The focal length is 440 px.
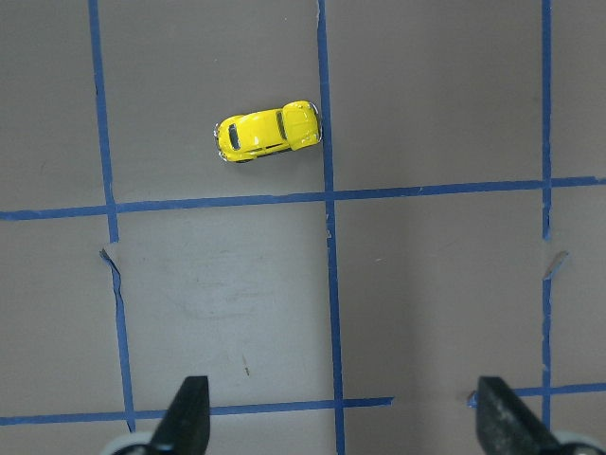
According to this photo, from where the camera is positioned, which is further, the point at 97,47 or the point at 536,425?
the point at 97,47

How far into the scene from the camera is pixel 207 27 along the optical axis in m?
0.47

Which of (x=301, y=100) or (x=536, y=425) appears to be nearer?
(x=536, y=425)

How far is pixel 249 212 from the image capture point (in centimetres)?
49.0

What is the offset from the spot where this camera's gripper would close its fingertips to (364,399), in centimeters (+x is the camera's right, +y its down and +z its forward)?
(5.4, 14.2, 34.9)

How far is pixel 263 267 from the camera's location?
0.49 m

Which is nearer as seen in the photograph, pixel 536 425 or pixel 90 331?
pixel 536 425

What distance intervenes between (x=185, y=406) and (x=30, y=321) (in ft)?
1.54

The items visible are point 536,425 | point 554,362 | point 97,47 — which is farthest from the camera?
point 554,362

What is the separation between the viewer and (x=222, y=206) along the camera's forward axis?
0.49 meters

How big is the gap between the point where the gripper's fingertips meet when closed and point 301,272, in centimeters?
33.5

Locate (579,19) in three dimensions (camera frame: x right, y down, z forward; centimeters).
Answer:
(29.4, -22.5, 47.1)

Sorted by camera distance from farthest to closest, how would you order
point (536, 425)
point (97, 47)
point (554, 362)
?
point (554, 362) → point (97, 47) → point (536, 425)

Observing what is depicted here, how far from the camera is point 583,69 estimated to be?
47.6 cm

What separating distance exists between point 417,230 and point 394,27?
0.730 feet

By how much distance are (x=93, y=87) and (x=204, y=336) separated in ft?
0.98

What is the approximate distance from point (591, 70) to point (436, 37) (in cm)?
17.4

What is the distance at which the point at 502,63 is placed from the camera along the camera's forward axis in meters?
0.47

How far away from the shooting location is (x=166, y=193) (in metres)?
0.49

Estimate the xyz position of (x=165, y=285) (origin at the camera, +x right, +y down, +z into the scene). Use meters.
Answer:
(-0.161, 0.067, 0.495)

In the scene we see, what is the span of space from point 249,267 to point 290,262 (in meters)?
0.05

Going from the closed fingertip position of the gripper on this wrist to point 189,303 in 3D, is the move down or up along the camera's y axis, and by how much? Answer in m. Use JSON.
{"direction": "down", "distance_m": 0.029}

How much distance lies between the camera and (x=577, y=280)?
49.9 centimetres

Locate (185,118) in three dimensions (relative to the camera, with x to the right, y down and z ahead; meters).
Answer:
(-0.134, -0.119, 0.480)

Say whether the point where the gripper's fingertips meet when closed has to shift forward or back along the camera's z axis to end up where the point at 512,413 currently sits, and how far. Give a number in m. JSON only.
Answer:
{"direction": "back", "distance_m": 0.040}

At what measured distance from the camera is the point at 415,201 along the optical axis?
48.9 cm

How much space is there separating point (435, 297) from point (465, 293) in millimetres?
35
